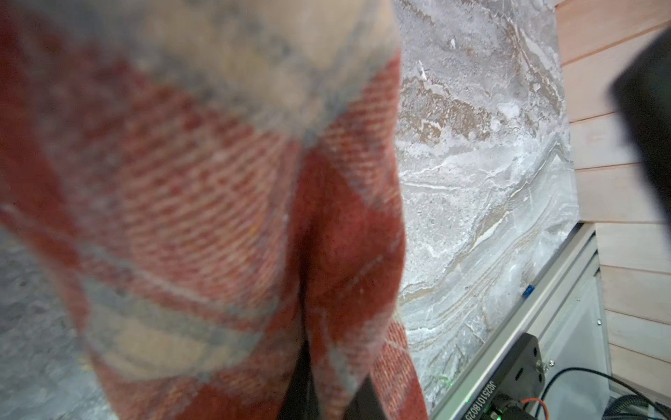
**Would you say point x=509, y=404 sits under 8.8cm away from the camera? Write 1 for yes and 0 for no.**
0

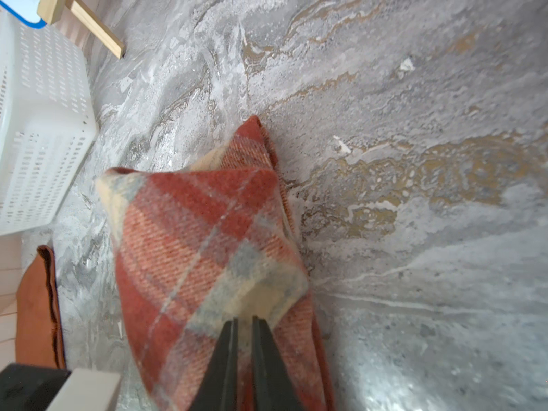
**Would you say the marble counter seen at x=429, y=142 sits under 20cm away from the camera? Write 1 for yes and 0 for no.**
1

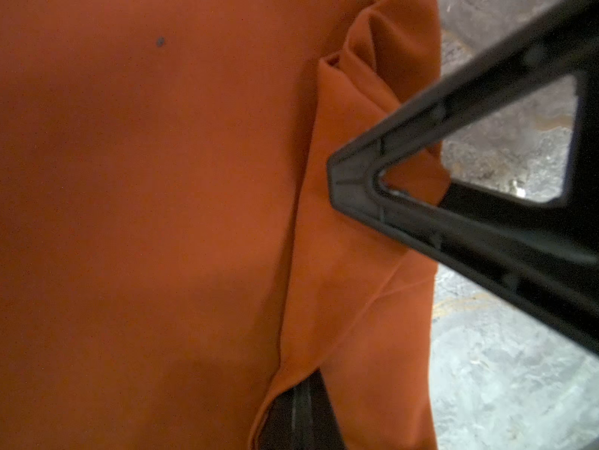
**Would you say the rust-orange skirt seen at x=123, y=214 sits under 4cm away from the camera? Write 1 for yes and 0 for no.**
0

